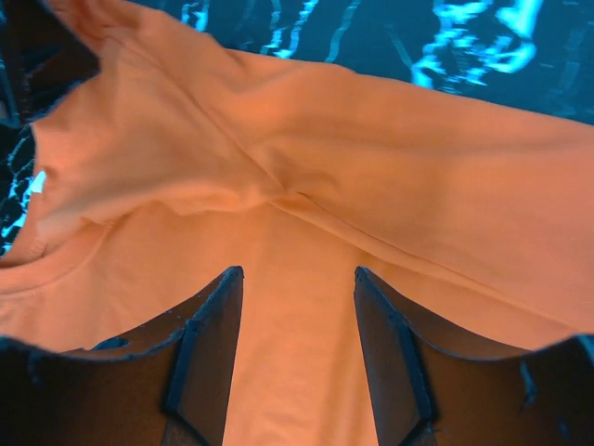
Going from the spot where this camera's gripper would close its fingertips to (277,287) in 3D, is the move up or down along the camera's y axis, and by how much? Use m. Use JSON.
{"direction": "down", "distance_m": 0.021}

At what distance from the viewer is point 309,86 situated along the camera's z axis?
225mm

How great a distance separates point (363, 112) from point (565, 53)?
11.2 cm

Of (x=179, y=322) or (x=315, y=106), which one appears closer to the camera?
(x=179, y=322)

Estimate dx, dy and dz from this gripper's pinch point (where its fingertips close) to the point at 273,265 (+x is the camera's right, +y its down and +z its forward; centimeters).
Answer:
(-1.7, 0.6, 9.5)

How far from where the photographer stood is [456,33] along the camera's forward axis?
209mm

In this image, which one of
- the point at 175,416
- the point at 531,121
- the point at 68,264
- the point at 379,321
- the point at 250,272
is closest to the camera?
the point at 175,416

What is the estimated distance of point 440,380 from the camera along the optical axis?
58mm

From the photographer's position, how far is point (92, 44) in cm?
24.4

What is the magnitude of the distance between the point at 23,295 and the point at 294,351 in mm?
221

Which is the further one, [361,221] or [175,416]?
[361,221]

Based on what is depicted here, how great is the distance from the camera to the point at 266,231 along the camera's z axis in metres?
0.243

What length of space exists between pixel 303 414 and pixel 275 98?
211 millimetres

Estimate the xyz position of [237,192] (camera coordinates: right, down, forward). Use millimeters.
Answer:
(-39, -21, 225)

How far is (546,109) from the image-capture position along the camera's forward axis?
20.1cm

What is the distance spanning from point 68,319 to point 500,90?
343 mm

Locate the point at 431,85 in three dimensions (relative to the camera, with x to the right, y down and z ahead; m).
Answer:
(0.077, -0.083, 0.214)

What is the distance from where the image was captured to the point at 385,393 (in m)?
0.096

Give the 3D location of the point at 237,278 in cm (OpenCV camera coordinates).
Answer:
(-2.3, 1.9, 13.3)

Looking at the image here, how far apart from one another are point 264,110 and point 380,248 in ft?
0.374

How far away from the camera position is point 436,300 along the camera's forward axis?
0.726 feet

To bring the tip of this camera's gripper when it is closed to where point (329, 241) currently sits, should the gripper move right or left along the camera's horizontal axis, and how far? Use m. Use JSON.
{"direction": "right", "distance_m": 0.021}

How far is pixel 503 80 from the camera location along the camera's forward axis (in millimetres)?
205

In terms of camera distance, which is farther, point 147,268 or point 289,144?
point 147,268

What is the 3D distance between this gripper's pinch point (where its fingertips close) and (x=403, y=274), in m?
0.101

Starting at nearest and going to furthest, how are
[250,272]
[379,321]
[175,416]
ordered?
[175,416] < [379,321] < [250,272]

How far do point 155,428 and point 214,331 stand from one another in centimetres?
3.5
